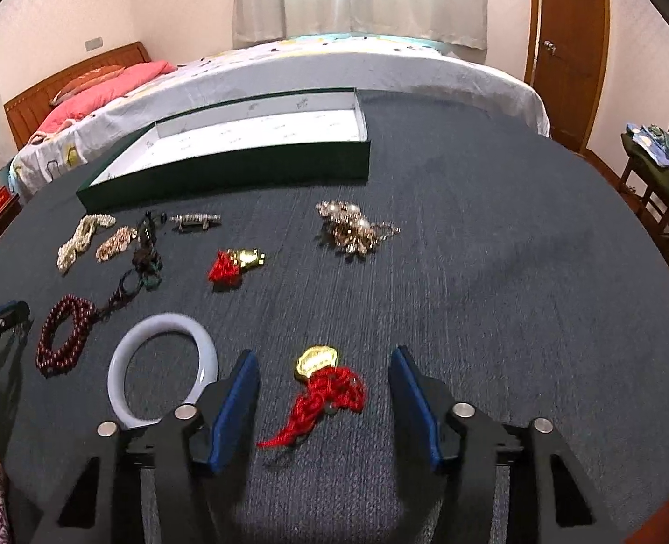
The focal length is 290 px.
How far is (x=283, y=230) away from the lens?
0.192 metres

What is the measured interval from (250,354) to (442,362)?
0.088 m

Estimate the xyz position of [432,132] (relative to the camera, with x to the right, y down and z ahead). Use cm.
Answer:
(12.4, -17.5, 31.6)

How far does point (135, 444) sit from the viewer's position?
0.057 metres

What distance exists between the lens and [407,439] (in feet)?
0.337

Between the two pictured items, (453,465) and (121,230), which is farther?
(121,230)

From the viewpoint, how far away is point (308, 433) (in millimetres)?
106

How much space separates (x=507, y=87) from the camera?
44.3cm

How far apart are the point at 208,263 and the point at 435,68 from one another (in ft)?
1.909

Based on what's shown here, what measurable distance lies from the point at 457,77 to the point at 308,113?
1.177 feet

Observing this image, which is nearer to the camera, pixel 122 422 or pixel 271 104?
pixel 122 422

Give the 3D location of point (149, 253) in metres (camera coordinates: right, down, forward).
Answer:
(-0.130, -0.015, 0.172)

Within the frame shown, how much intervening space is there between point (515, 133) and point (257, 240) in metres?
0.437

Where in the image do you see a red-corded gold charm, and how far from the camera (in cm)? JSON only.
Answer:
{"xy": [321, 386], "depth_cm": 11.3}

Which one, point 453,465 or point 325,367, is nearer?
point 453,465

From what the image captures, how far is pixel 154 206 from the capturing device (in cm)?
23.0

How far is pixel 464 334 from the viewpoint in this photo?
0.440 ft

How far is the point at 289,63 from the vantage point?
48.8cm
